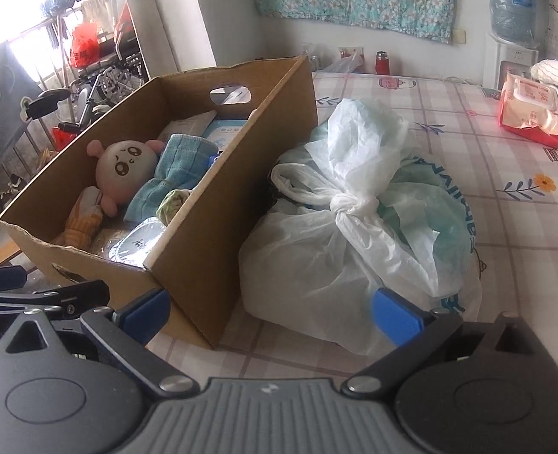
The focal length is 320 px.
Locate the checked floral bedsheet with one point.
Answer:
(458, 135)

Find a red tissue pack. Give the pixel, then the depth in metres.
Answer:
(530, 109), 0.347 metres

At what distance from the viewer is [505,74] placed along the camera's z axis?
1215mm

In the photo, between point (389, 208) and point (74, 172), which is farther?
point (74, 172)

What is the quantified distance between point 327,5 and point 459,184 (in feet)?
5.619

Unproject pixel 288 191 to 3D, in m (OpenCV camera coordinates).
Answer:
(0.007, -0.028, 0.253)

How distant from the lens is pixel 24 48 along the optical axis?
150.2cm

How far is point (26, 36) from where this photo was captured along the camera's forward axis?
147.2 centimetres

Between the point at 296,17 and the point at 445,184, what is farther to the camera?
the point at 296,17

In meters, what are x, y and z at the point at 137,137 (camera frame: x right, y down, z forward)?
(-0.233, -0.147, 0.478)

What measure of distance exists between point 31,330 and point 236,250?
208 mm

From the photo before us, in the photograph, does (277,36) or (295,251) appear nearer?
(295,251)

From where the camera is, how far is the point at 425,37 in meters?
1.452

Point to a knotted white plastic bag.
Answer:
(355, 229)

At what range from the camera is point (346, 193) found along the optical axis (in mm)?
227

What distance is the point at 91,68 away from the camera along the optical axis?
159.6 cm

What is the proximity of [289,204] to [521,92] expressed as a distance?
1.475 ft

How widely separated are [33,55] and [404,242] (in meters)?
2.683

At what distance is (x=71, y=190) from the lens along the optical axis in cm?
37.4

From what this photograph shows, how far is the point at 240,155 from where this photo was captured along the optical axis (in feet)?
0.878
